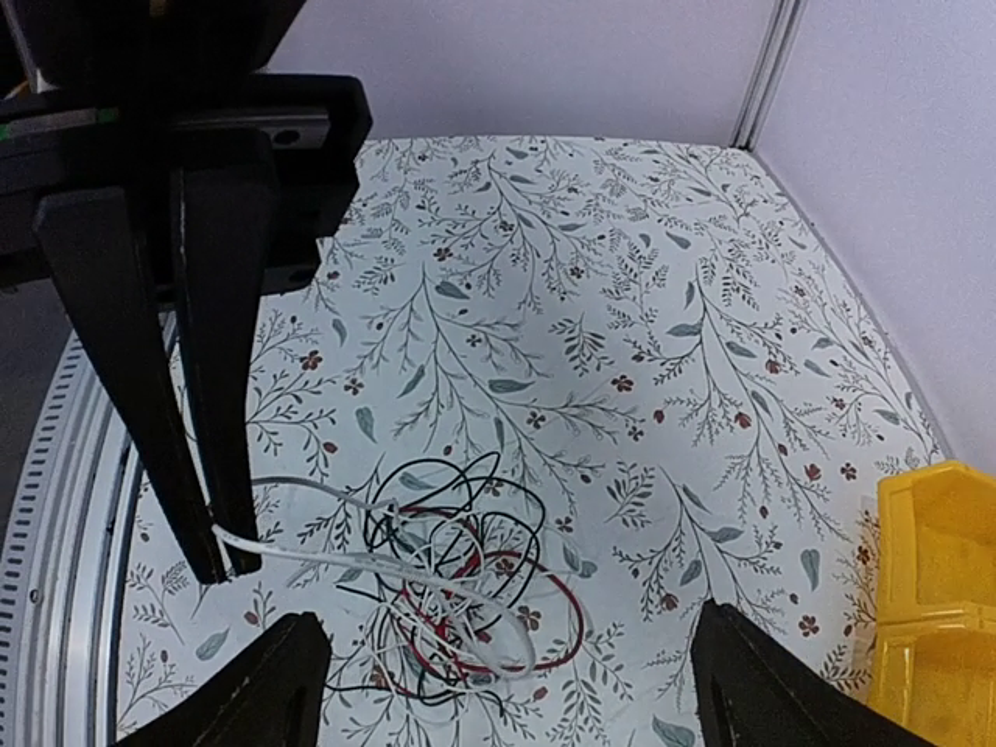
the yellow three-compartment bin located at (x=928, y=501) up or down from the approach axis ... down
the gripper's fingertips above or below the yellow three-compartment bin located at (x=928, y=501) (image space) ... below
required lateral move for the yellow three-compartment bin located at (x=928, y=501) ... right
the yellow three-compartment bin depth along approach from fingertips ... 0.180m
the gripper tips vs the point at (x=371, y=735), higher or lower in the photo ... higher
